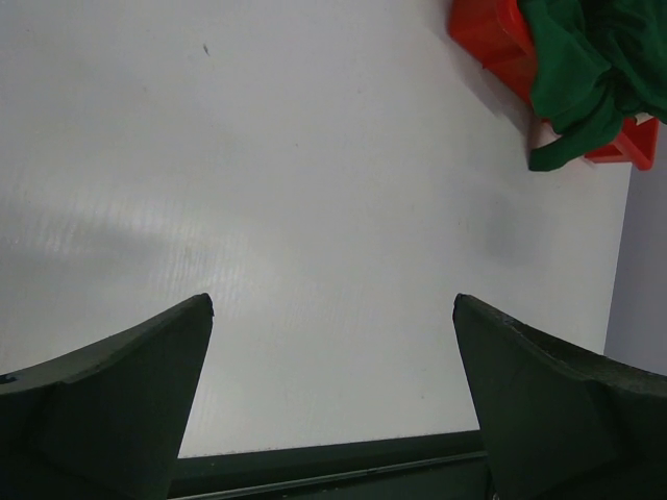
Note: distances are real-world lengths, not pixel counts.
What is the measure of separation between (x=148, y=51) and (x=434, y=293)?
12.77 inches

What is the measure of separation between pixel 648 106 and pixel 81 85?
558 mm

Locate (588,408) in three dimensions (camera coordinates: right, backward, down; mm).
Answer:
(44, -70, 26)

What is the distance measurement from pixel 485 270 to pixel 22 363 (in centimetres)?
43.5

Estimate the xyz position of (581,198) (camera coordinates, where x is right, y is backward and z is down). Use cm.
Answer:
(38.3, -63.5, -9.1)

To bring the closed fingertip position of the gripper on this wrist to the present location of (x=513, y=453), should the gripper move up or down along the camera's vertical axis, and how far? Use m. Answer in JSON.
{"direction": "down", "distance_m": 0.032}

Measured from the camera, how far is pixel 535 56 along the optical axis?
1.235ft

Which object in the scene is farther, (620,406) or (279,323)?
(279,323)

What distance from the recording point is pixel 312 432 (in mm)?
340

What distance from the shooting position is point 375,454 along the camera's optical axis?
15.40 inches

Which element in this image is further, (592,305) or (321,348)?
(592,305)

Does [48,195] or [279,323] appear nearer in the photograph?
[48,195]

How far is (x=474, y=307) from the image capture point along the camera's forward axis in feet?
0.422

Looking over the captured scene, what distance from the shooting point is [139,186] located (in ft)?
0.808

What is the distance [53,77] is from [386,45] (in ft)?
0.855

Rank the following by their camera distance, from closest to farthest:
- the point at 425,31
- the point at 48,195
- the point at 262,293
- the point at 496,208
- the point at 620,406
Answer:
the point at 620,406 → the point at 48,195 → the point at 262,293 → the point at 425,31 → the point at 496,208

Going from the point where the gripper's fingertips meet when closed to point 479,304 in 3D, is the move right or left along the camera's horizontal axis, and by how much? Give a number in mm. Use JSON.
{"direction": "right", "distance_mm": 47}

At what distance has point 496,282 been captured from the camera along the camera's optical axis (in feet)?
1.634

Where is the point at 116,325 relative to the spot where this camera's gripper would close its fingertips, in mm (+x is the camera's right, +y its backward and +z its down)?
(-131, -94, 24)

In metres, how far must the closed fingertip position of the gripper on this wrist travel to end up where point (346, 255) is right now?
0.202

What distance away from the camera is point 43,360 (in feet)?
0.730

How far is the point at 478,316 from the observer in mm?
125

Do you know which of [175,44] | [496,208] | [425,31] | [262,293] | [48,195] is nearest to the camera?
[48,195]

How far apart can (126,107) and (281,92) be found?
109mm

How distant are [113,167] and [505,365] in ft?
0.764

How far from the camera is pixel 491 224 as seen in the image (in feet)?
1.587

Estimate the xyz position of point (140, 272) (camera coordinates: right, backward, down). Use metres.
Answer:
(-0.121, -0.250, 0.010)
